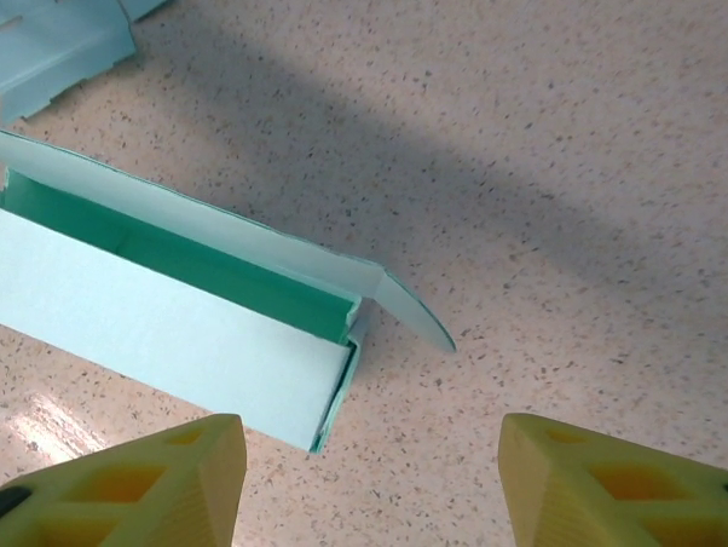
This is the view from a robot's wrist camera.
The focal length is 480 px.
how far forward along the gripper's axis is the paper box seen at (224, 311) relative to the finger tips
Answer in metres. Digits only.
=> 0.069
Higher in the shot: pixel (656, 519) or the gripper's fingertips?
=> the gripper's fingertips
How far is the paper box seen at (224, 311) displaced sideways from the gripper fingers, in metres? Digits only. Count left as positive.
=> 0.050
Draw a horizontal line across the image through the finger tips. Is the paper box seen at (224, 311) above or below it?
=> above
